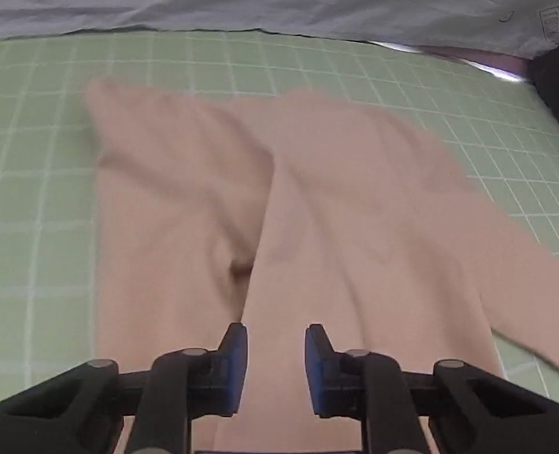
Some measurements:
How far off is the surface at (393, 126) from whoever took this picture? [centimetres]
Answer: 39 cm
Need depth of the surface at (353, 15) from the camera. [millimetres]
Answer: 479 mm
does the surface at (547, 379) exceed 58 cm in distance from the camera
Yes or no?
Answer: no
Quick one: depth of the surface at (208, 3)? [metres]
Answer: 0.42 m
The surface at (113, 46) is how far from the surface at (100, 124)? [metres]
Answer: 0.16 m
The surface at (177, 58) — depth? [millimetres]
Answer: 390 mm
